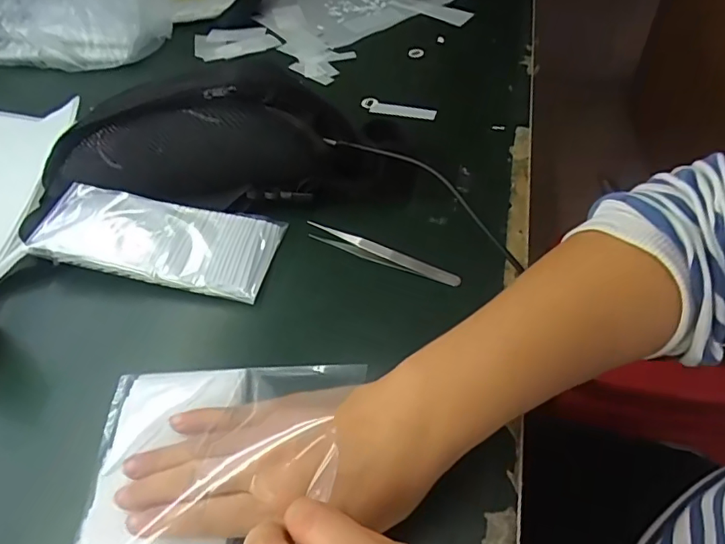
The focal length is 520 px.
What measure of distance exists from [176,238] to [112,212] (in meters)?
0.067

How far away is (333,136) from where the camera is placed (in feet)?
1.531

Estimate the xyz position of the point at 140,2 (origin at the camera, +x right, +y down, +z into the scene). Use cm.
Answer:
(-26.8, -32.5, 62.8)

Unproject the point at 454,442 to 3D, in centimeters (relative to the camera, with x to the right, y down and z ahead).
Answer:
(4.6, 8.5, 25.9)

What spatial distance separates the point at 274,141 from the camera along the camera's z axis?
444 millimetres

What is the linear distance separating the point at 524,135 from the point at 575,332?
0.930ft

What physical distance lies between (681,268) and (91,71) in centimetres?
67.8

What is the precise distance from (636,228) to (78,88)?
66.1cm

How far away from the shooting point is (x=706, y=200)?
0.919 feet

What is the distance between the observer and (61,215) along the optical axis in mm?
431

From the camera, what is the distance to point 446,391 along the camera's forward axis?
26.2 centimetres

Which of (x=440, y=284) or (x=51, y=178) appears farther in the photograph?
(x=51, y=178)

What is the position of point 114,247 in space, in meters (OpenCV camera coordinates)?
(-0.196, -0.019, 0.410)

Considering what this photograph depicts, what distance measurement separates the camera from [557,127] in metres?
1.507

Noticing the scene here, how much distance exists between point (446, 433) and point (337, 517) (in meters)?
0.081

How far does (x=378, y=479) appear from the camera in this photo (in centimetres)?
24.5

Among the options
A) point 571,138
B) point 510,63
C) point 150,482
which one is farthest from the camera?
point 571,138

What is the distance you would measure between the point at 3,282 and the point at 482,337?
0.384 metres

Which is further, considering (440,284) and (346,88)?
(346,88)

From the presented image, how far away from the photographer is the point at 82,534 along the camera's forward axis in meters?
0.276

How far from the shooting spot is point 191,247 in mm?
412

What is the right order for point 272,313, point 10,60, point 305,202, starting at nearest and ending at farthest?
1. point 272,313
2. point 305,202
3. point 10,60

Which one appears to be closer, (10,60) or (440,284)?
(440,284)
